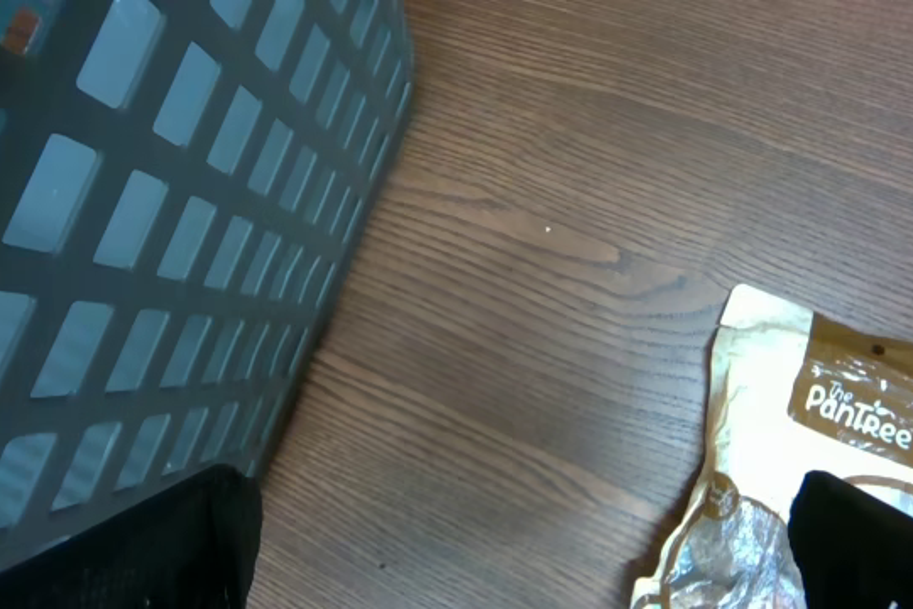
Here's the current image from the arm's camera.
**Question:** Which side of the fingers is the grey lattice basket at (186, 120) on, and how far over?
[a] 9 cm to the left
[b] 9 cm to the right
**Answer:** a

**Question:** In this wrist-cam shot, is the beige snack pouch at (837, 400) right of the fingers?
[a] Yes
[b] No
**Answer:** a

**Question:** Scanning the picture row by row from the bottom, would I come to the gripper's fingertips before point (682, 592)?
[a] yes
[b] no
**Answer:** b

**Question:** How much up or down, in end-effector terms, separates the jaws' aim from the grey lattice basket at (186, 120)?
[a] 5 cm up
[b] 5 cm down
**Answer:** a

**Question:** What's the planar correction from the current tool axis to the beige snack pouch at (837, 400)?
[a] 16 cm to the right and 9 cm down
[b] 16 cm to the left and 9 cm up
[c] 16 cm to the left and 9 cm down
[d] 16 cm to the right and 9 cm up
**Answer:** a

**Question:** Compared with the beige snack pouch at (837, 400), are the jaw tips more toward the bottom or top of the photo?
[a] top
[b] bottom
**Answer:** b

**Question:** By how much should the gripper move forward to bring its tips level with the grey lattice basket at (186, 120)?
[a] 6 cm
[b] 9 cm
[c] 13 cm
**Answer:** b

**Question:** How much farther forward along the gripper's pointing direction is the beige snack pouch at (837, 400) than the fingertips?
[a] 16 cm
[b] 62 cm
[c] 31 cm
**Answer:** a

